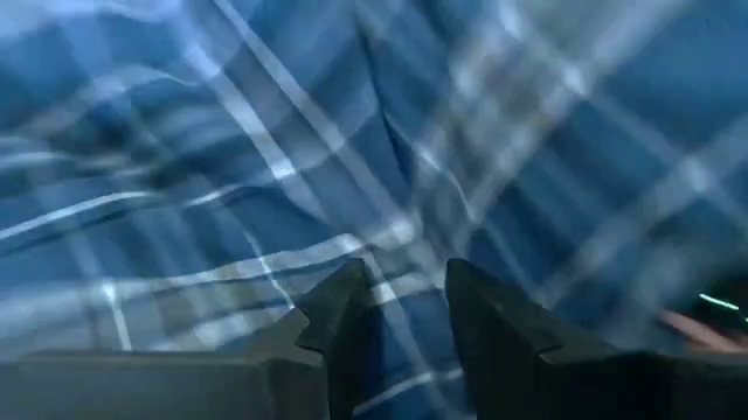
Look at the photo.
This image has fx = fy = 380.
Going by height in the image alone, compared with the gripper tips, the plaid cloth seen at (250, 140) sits higher.
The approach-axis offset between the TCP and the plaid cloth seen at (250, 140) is 0.03 metres.
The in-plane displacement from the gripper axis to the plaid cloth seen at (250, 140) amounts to 0.05 metres left and 0.04 metres up.
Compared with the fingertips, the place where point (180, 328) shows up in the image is lower.
